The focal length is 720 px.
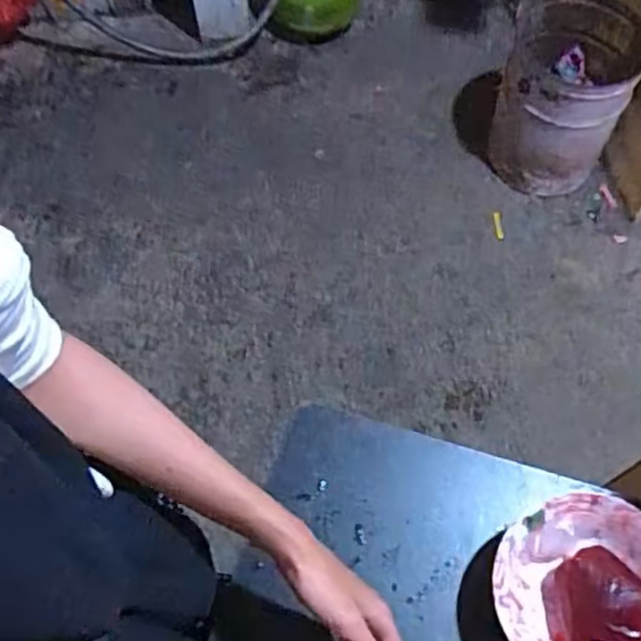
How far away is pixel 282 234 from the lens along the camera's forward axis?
5.304 feet

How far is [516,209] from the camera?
1638 mm

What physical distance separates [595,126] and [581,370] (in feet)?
1.653

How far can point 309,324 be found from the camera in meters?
1.522

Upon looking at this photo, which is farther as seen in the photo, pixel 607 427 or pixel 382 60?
pixel 382 60

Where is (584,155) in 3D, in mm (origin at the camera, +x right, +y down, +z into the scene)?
(573, -359, 1536)

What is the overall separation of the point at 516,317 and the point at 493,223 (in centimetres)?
24.0

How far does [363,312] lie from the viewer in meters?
1.535

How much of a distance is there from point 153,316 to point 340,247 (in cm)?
42.9

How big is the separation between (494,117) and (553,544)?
121.5 centimetres

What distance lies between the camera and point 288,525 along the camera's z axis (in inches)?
19.42

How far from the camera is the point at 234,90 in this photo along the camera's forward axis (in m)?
1.756

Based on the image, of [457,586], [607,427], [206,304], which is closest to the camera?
[457,586]

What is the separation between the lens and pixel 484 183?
65.70 inches

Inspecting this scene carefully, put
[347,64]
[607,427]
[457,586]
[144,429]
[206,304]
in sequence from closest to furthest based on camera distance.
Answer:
1. [144,429]
2. [457,586]
3. [607,427]
4. [206,304]
5. [347,64]

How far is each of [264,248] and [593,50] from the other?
83.6 centimetres

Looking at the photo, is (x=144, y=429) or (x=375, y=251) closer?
(x=144, y=429)

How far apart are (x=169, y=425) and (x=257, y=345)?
1032mm

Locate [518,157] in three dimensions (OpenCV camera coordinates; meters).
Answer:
(0.444, -0.363, 1.590)

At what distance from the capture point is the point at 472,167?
166.8cm

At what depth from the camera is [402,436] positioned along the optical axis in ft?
2.195

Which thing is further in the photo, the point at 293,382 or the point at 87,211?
the point at 87,211

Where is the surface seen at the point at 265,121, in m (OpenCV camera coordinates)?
(-0.128, -0.475, 1.739)
